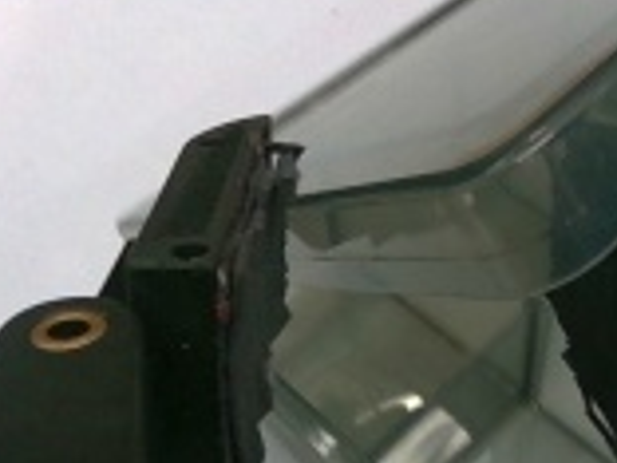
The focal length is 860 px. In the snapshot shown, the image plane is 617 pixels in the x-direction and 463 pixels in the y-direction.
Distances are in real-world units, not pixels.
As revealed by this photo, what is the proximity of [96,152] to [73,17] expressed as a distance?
0.076 m

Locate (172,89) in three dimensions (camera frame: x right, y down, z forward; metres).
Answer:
(-0.045, -0.047, 0.283)

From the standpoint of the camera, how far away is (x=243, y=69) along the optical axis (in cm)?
28.6

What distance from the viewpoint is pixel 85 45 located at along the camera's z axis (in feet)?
1.000

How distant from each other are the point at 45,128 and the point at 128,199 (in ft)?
0.155

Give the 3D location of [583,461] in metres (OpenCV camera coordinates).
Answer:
(0.059, 0.049, 0.186)

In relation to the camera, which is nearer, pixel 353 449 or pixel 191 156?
pixel 191 156

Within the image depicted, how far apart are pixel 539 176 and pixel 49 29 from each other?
270mm

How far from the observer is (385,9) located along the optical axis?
0.298 m

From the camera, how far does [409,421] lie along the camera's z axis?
0.200m

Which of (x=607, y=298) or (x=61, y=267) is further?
(x=61, y=267)

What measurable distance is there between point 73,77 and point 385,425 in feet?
0.549

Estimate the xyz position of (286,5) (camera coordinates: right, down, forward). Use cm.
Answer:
(-0.8, -8.2, 30.6)

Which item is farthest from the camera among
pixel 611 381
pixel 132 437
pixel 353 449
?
pixel 353 449

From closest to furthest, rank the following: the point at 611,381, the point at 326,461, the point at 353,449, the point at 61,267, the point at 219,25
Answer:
the point at 611,381, the point at 353,449, the point at 326,461, the point at 61,267, the point at 219,25

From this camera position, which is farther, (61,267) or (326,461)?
(61,267)

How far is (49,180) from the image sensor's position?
26.3 cm

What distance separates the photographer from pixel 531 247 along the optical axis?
0.266 ft

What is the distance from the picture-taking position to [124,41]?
0.995 ft

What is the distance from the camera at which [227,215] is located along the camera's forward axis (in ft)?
0.279

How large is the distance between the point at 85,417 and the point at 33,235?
0.196m

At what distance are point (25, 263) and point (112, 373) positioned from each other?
0.607ft

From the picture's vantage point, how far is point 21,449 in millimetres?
61
